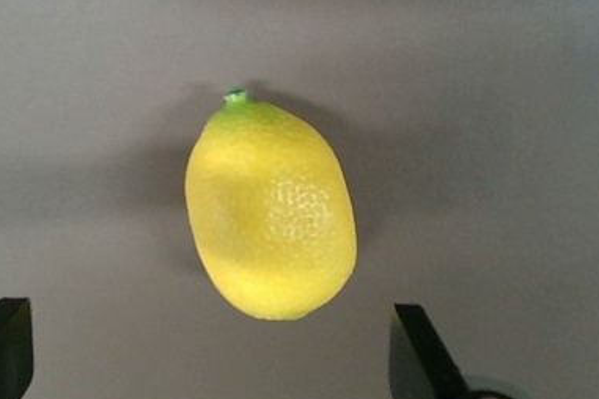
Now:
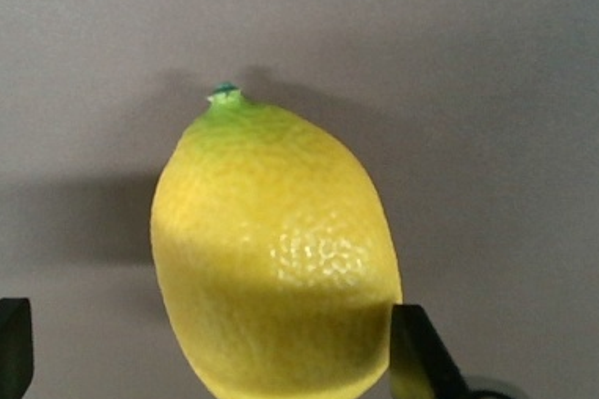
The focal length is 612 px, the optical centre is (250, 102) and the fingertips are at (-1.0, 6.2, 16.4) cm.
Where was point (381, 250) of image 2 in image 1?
[338, 194]
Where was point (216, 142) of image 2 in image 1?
[229, 124]
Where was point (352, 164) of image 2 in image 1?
[319, 140]
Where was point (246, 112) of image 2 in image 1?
[249, 106]
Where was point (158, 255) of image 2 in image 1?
[190, 200]
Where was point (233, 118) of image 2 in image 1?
[241, 110]
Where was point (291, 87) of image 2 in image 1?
[282, 93]
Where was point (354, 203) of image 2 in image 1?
[319, 162]
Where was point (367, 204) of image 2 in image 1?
[328, 164]
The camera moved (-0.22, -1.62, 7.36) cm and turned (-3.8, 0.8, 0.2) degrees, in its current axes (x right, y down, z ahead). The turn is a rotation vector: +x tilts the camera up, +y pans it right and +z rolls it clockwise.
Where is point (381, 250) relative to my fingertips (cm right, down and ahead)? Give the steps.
Match in image 1: (338, 194)
Lens distortion: small
Corrected for the turn = (338, 194) rotated by (3.8, -0.8, -0.2) degrees = (329, 152)
Disparity in y = 152 - 250 = -98 px
Pixels from centre = 152 - 102 = 50 px
Depth = (focal length * move down - pixels from centre * move ahead) / disparity = (612 * (-1.62) - 50 * 7.36) / (-98) = (-991.44 - 368) / (-98) = -1359.44 / (-98) = 13.9 cm
Right of the camera = (x - centre x) * depth / focal length = (381 - 250) * 13.9 / 612 = 3.0 cm
Down from the camera = (y - centre y) * depth / focal length = (250 - 102) * 13.9 / 612 = 3.4 cm
Offset = (right, down, depth) - fingertips = (3.0, 3.4, 13.9) - (-1.0, 6.2, 16.4) = (4.0, -2.8, -2.5) cm
Is that point where the fingertips would close? no
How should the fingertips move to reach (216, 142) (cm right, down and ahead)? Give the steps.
Match in image 1: (229, 124)
Lens distortion: small
Corrected for the turn = (229, 124) rotated by (3.8, -0.8, -0.2) degrees = (220, 83)
Disparity in y = 83 - 142 = -59 px
Pixels from centre = 83 - 102 = -19 px
Depth = (focal length * move down - pixels from centre * move ahead) / disparity = (612 * (-1.62) - (-19) * 7.36) / (-59) = (-991.44 - (-139.84)) / (-59) = -851.6 / (-59) = 14.4 cm
Right of the camera = (x - centre x) * depth / focal length = (216 - 250) * 14.4 / 612 = -0.8 cm
Down from the camera = (y - centre y) * depth / focal length = (142 - 102) * 14.4 / 612 = 0.9 cm
Offset = (right, down, depth) - fingertips = (-0.8, 0.9, 14.4) - (-1.0, 6.2, 16.4) = (0.2, -5.3, -2.0) cm
Is that point where the fingertips would close? no
